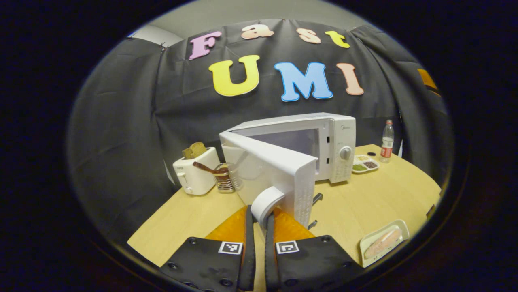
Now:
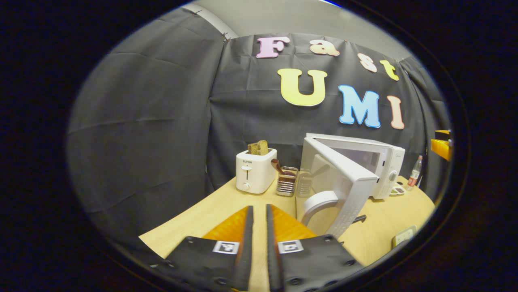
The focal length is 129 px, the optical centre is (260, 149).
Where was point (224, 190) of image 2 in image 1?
[176, 196]
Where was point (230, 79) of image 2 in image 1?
[167, 88]
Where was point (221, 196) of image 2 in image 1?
[174, 202]
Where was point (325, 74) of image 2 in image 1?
[257, 56]
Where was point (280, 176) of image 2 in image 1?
[214, 175]
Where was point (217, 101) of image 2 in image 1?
[160, 113]
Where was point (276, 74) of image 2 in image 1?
[207, 71]
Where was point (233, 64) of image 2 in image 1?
[169, 73]
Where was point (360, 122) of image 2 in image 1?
[307, 96]
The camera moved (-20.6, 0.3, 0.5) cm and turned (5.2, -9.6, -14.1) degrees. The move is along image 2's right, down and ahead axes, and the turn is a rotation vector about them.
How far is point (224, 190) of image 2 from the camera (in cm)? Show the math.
Same point in image 1: (176, 196)
Lens distortion: too large to triangulate
Estimated depth ≈ 50.5 cm
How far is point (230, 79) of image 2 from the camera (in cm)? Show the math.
Same point in image 1: (167, 88)
Lens distortion: too large to triangulate
Estimated depth ≈ 81.7 cm
